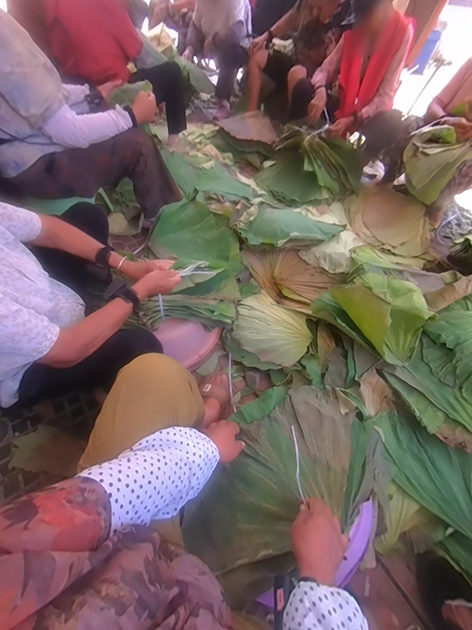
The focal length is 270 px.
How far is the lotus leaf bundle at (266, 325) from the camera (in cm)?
103.9
